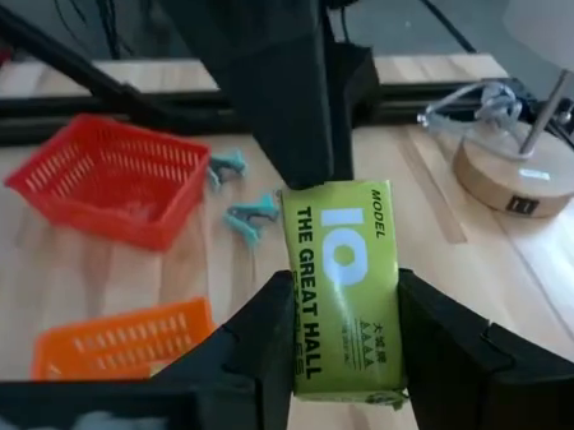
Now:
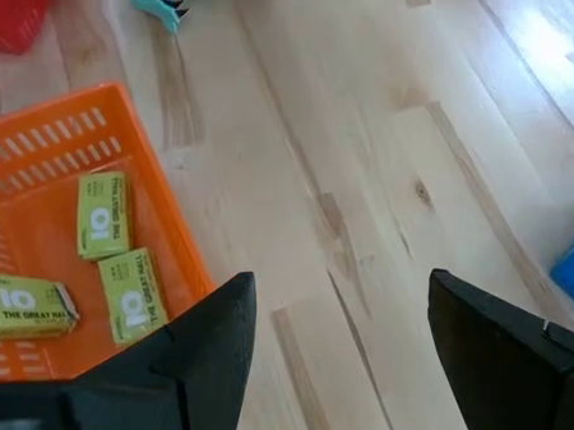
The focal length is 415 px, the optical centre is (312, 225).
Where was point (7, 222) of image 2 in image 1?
hidden
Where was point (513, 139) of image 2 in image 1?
hidden
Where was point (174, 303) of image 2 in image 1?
out of view
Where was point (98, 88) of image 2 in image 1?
[189, 302]
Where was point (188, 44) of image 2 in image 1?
[261, 256]
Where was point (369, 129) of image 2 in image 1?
hidden
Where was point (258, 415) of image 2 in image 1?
out of view
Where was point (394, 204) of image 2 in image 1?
out of view
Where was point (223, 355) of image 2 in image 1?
on the gripper
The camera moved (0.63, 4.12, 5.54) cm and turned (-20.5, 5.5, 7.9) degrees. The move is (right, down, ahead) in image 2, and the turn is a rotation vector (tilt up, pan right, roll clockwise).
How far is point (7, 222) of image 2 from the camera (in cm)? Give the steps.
Same point in image 1: hidden, so can't triangulate
Depth ≈ 25.7 cm
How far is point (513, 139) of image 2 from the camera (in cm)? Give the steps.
Same point in image 1: hidden, so can't triangulate
Depth ≈ 31.7 cm
